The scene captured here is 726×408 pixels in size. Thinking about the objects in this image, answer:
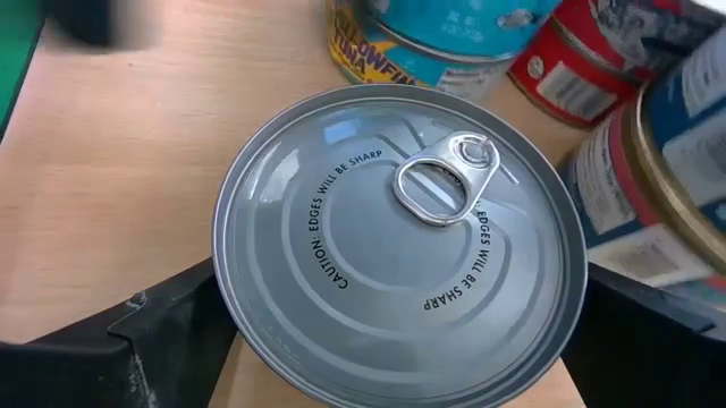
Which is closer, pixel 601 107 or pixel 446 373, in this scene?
pixel 446 373

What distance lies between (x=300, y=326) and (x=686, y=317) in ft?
0.231

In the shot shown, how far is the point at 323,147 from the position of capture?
0.090 meters

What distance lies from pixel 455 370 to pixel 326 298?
3.0cm

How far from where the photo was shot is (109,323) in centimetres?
6.2

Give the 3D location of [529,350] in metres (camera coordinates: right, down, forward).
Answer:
(0.034, 0.030, 0.074)

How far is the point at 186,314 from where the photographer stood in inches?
2.88

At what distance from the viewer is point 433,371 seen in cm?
7.3

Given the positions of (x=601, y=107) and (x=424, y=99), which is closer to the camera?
(x=424, y=99)

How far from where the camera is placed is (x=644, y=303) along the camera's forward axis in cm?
6.9

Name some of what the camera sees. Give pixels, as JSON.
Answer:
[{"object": "pull-ring lid", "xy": [404, 245]}, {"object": "red tin", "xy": [567, 68]}]

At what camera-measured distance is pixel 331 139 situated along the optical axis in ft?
0.297

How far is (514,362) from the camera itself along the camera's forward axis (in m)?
0.074

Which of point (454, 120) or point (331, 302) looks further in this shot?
point (454, 120)

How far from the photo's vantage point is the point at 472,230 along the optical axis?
81 millimetres

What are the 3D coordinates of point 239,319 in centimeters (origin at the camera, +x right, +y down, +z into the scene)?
(-2.3, 2.2, 7.0)

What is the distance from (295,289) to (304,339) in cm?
1.0
